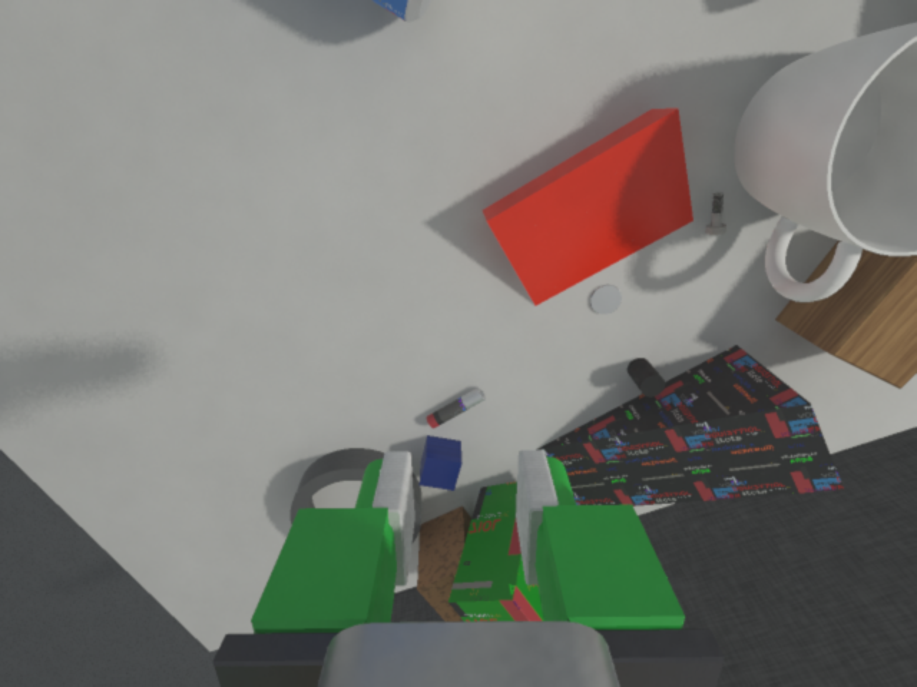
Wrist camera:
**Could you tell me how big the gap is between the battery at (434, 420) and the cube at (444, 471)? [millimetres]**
11

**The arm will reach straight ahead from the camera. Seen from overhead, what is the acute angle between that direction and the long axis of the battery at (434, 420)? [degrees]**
61

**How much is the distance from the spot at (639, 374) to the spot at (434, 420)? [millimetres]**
143

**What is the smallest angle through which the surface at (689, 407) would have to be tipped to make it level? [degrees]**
90

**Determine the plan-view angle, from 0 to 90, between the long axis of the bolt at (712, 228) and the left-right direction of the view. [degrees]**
81

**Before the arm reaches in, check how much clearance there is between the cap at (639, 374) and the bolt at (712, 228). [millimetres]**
90

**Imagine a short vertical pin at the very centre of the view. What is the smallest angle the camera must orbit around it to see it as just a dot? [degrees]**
26

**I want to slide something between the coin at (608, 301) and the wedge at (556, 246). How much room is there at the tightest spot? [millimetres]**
9

